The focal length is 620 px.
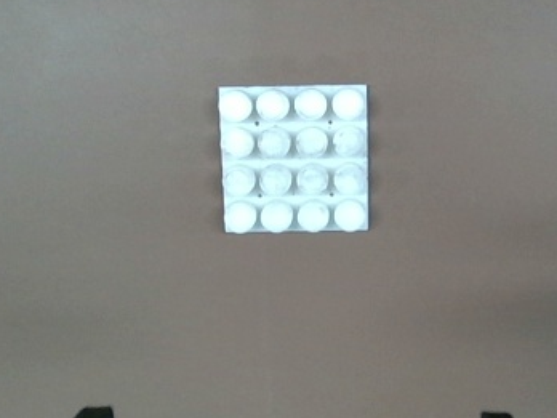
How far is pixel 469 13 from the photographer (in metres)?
0.51

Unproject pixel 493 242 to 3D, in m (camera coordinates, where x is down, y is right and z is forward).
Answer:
(0.030, 0.193, 0.540)

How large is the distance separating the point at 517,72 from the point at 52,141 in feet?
1.35

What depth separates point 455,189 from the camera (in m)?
0.54

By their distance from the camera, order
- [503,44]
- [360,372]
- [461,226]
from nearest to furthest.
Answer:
[503,44] < [461,226] < [360,372]

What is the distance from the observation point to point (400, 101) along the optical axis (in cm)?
52.7

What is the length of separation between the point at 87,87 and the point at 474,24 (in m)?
0.34

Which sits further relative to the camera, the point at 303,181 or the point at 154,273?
the point at 154,273

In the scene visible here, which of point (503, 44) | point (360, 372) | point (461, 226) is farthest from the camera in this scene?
point (360, 372)

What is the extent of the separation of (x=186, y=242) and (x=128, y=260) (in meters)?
0.06

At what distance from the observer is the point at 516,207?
1.743ft

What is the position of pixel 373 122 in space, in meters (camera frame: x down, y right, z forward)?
(-0.075, 0.083, 0.534)

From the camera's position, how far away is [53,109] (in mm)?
564

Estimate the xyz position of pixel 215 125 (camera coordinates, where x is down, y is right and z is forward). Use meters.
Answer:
(-0.073, -0.054, 0.551)

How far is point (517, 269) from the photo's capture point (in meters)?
0.54

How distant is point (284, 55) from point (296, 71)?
17mm

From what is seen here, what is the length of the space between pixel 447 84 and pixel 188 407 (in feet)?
1.26

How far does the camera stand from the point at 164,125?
0.56 m

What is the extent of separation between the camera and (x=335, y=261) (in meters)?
0.56

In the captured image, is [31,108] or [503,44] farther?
[31,108]

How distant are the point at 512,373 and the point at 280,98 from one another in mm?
330

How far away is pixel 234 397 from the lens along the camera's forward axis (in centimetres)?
59.6
